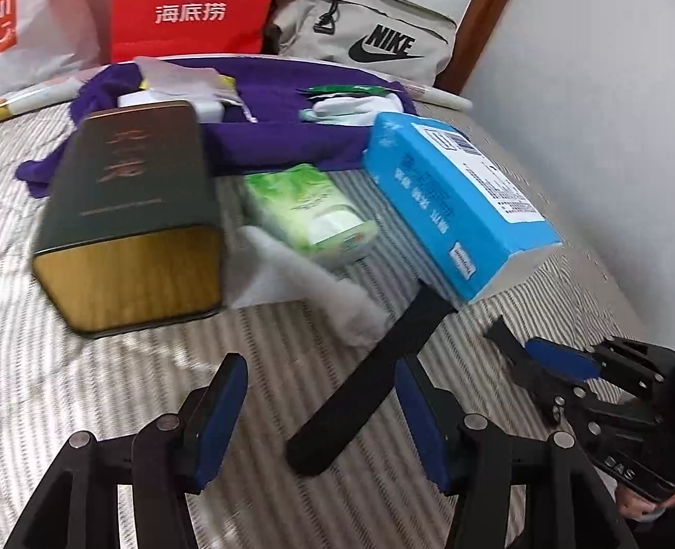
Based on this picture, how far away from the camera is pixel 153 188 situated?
0.104m

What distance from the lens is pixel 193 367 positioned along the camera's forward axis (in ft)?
0.426

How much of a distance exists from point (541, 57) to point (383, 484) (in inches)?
30.37

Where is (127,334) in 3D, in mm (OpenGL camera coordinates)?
(-101, -28, -127)

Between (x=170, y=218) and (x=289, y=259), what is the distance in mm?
64

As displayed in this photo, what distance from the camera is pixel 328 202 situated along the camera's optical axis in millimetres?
187

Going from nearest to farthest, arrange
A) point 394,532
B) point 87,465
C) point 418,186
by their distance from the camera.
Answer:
1. point 87,465
2. point 394,532
3. point 418,186

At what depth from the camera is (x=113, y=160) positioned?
0.354ft

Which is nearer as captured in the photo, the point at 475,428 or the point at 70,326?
the point at 475,428

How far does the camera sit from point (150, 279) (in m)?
0.111

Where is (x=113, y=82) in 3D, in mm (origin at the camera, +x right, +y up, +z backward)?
(-211, 187, -205)

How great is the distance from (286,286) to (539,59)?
2.365ft

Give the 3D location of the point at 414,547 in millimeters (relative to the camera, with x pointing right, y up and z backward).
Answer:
(38, -126, -104)

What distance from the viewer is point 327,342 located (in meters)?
0.160

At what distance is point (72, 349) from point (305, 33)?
19.24 inches

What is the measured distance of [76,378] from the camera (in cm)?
10.5

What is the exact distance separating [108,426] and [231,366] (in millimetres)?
71

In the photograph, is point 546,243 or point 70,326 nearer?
point 70,326

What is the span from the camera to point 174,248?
0.105m

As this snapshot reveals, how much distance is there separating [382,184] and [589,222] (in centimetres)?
51.8

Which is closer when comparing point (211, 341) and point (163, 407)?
point (163, 407)

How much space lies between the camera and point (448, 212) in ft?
0.647

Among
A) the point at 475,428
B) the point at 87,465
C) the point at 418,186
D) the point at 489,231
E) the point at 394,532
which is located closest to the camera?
the point at 87,465
